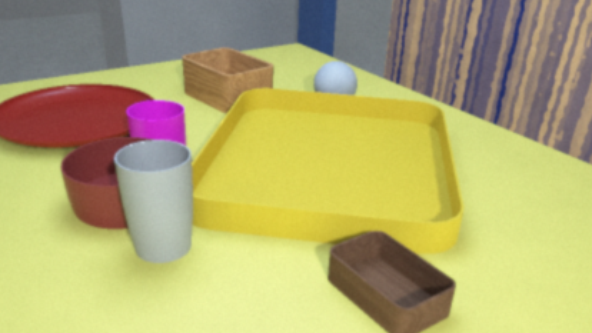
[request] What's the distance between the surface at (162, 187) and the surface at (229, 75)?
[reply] About 13.3 in
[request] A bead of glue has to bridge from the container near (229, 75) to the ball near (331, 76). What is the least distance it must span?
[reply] About 2.2 in
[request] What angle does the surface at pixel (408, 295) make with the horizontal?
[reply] About 0°
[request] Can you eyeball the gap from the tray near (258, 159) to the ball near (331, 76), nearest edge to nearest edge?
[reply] About 0.4 in
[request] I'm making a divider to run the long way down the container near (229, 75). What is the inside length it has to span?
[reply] About 4.2 in
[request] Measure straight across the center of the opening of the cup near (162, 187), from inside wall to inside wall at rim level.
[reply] About 2.1 in
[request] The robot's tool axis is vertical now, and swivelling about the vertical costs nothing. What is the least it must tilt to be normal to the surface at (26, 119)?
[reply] About 1°
